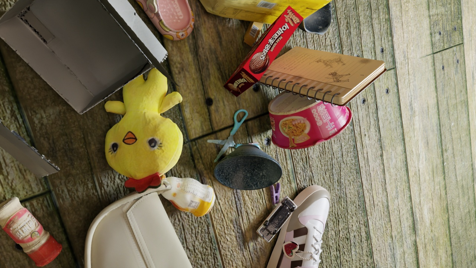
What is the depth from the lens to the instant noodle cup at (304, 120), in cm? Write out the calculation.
Opposite edges: (269, 116), (352, 116)
Actual span parallel to the image plane: about 17.4 cm
Span in the image = 352 - 269 = 83 px
Focal length: about 340 px
Depth = focal length * actual span / span in the image = 340 * 17.4 / 83 = 71.3 cm
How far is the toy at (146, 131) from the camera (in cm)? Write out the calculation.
Opposite edges: (177, 92), (125, 186)
Actual span parallel to the image plane: about 17.7 cm
Span in the image = sqrt((177 - 125)^2 + (186 - 92)^2) = 107 px
Depth = focal length * actual span / span in the image = 340 * 17.7 / 107 = 56.2 cm
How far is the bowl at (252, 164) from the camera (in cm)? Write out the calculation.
Opposite edges: (214, 169), (282, 169)
Actual span parallel to the image plane: about 13.9 cm
Span in the image = 282 - 214 = 68 px
Depth = focal length * actual span / span in the image = 340 * 13.9 / 68 = 69.5 cm
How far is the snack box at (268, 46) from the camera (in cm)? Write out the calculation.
Opposite edges: (295, 10), (233, 94)
Actual span parallel to the image plane: about 20.2 cm
Span in the image = sqrt((295 - 233)^2 + (94 - 10)^2) = 104 px
Depth = focal length * actual span / span in the image = 340 * 20.2 / 104 = 66.0 cm
